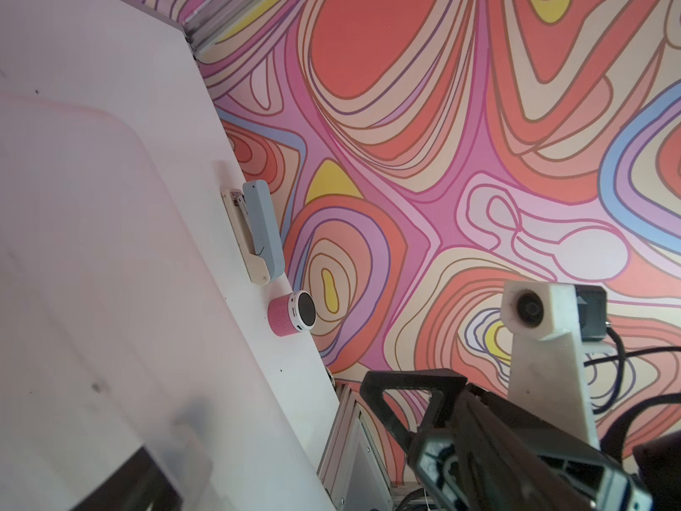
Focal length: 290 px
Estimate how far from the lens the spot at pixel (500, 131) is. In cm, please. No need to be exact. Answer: 45 cm
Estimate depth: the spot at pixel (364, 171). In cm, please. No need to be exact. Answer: 52 cm
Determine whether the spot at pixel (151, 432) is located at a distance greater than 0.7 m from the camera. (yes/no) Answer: no
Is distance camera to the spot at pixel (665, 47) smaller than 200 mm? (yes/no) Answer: no
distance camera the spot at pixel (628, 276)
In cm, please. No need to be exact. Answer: 46 cm
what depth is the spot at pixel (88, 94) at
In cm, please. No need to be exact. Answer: 29 cm
